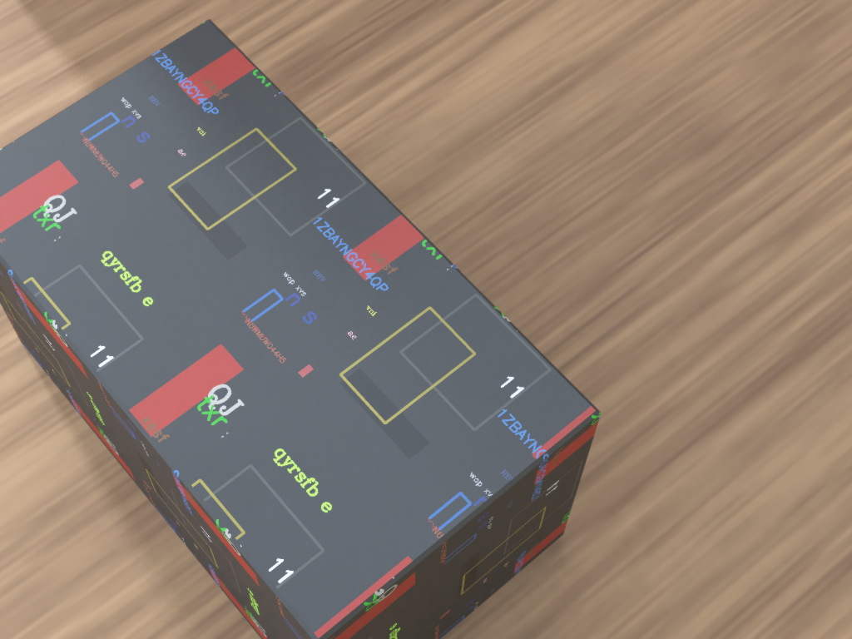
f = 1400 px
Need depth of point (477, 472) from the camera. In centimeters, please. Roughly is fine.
about 26 cm

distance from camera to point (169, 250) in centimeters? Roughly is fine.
about 28 cm

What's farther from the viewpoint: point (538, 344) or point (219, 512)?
point (538, 344)

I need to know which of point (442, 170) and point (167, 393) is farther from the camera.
point (442, 170)

